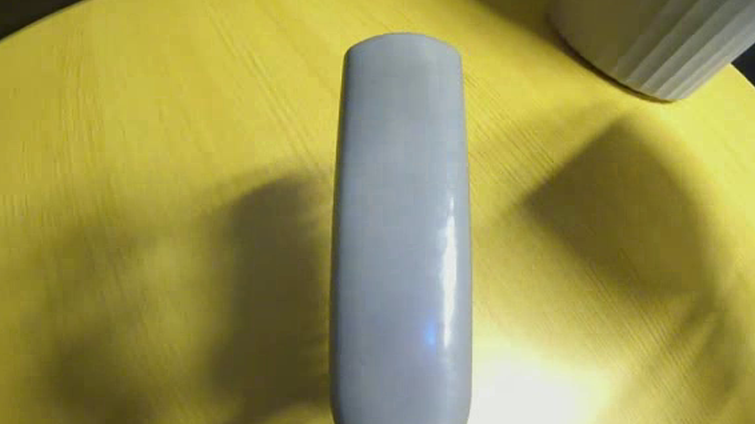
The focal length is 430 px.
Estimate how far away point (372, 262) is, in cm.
9.2
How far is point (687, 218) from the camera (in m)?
0.213
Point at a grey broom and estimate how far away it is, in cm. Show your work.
Position in the image: (400, 271)
Edges: (332, 384), (470, 384)
Span in the image = 470 - 332 = 138 px
Real span ≈ 3.1 cm
Depth = focal length · real span / span in the image = 430 · 3.1 / 138 = 9.7 cm
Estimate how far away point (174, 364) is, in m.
0.147
